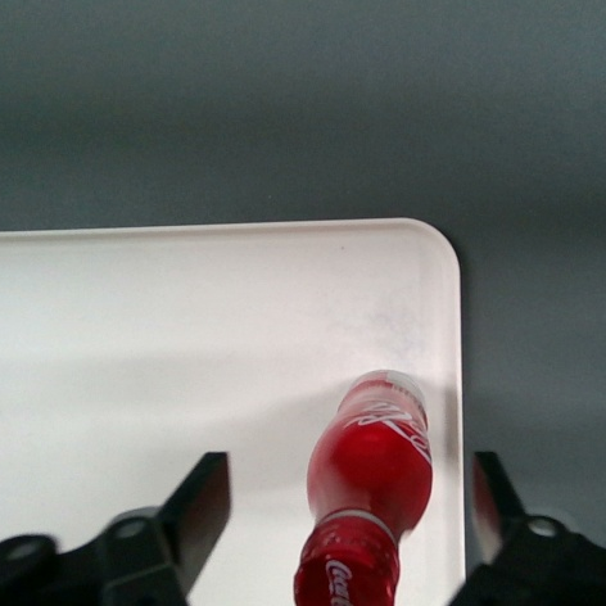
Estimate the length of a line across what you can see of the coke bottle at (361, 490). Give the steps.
True size ≈ 4.7 cm
Edges: (307, 484), (429, 499)
Apparent size = √((429 − 307)² + (499 − 484)²) = 123 px
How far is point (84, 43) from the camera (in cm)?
31.4
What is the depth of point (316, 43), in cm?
30.8
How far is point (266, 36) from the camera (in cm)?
30.9
